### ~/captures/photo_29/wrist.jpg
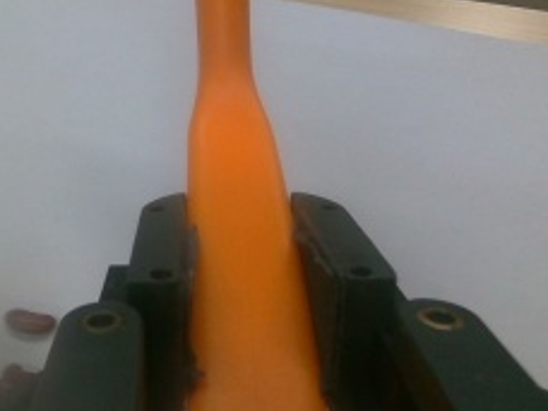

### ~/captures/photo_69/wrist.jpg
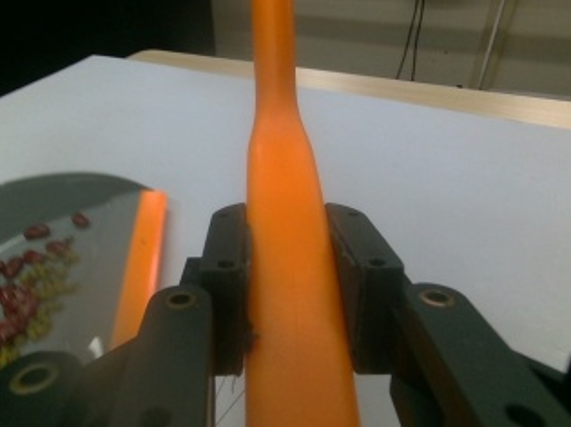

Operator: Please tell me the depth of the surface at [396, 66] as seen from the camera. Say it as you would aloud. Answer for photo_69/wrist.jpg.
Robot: one thousand three hundred eighty-five millimetres
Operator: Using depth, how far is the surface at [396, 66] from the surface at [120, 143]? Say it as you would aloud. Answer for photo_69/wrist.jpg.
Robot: one thousand two hundred forty-one millimetres
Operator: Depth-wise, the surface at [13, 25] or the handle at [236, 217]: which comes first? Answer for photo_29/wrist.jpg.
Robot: the handle at [236, 217]
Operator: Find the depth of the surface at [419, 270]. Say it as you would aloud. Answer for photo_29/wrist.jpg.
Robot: one hundred ninety-two millimetres
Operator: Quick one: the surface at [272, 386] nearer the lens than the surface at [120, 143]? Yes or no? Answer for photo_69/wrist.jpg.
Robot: yes
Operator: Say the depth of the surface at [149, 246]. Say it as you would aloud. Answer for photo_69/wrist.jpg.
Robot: two hundred thirty-two millimetres
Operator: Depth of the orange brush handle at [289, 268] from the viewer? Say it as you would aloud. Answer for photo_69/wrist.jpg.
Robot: ninety millimetres
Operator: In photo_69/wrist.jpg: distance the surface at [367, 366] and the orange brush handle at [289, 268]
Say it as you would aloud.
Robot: twenty-six millimetres
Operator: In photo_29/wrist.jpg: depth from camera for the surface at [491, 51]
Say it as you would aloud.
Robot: three hundred thirteen millimetres
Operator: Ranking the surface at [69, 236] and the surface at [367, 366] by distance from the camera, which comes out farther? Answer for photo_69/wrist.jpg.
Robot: the surface at [69, 236]
